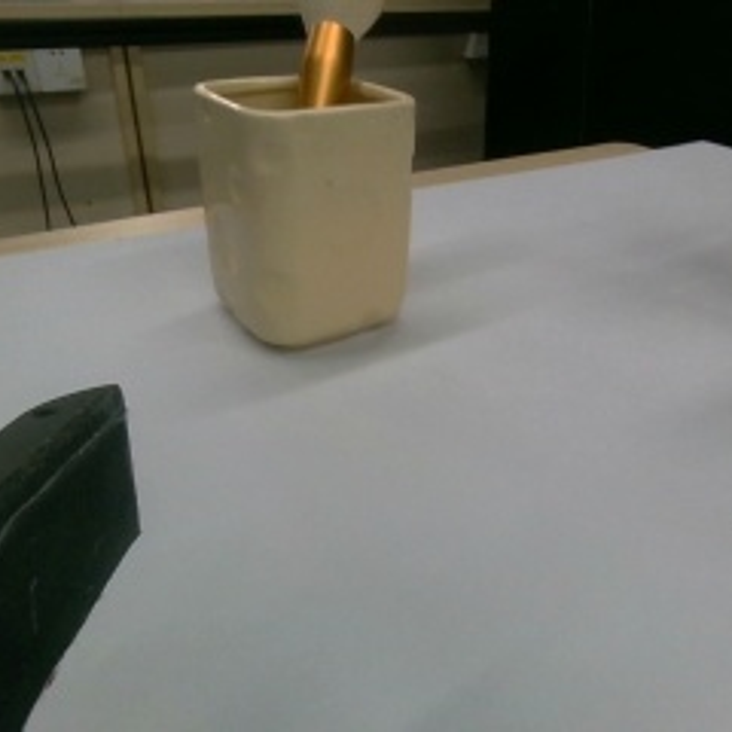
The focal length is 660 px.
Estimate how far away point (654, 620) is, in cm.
19.2
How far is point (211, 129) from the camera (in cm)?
28.3
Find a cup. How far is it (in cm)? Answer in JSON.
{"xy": [306, 169], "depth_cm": 26.5}
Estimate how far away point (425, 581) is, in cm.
20.2
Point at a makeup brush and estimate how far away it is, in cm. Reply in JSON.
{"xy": [333, 53], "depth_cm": 30.5}
